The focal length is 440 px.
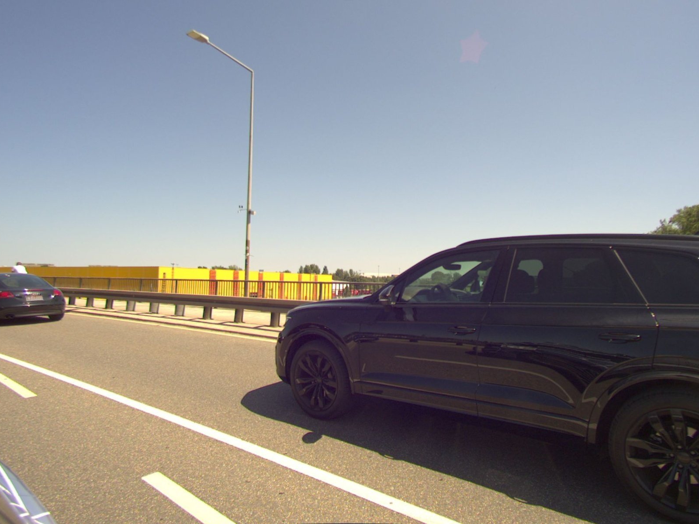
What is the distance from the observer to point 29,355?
7493 millimetres

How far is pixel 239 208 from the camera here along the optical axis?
15676 mm

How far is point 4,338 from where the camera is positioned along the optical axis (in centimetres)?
941

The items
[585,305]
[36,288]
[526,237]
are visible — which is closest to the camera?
[585,305]

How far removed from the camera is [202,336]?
31.6ft

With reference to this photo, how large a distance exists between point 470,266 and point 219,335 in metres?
7.49

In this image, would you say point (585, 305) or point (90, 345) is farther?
point (90, 345)

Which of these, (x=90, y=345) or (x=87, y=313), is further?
(x=87, y=313)

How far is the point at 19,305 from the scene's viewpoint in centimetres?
1079

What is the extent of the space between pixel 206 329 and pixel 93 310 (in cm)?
689

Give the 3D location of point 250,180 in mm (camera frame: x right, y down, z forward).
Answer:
(-3537, -2851, 15589)

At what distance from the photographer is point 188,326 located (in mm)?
10813

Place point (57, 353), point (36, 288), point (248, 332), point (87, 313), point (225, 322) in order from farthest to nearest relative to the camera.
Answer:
point (87, 313) → point (36, 288) → point (225, 322) → point (248, 332) → point (57, 353)

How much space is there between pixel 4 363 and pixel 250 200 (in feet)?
31.7

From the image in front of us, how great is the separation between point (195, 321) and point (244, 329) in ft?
7.77

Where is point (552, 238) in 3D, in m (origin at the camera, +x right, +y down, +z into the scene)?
(1.51, -0.17, 3.24)

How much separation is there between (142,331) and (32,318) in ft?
10.1

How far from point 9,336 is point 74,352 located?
3.15 m

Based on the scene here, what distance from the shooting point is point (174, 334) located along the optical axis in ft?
32.5

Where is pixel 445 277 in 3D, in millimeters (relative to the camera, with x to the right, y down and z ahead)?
(793, 120, 3580)

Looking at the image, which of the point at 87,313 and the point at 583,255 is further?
the point at 87,313

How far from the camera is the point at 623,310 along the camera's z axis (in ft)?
8.64

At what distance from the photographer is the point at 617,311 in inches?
106
